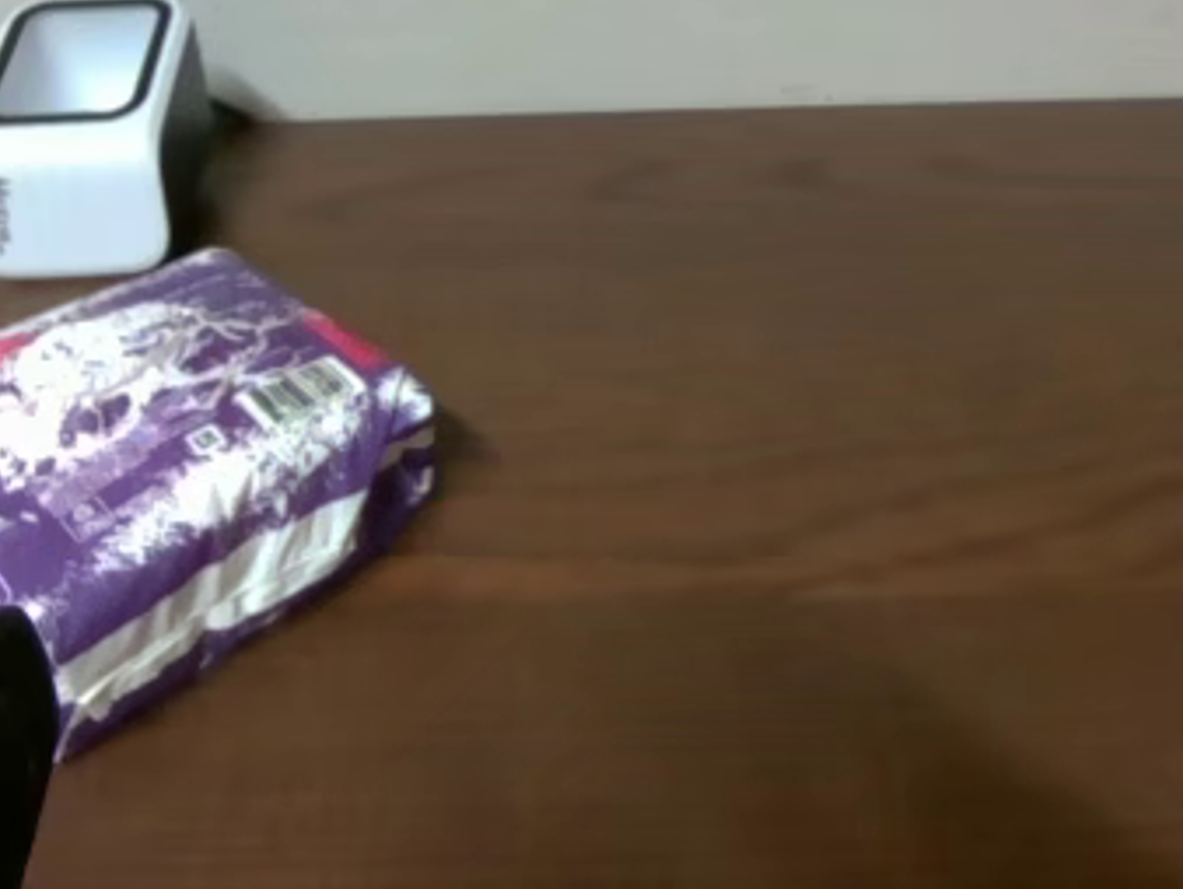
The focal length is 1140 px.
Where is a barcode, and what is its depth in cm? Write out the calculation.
Location: (306, 390)
Edge pixels: (251, 412), (352, 371)
Size in pixels = sqrt((352 - 251)^2 + (412 - 371)^2) = 109 px
Actual size: about 2.9 cm
Depth = focal length * actual size / size in pixels = 1140 * 2.9 / 109 = 30.3 cm
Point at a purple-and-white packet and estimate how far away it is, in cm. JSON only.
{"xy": [148, 460], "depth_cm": 28.1}
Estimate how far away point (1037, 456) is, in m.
0.360
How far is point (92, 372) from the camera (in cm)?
30.4
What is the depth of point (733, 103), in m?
0.611
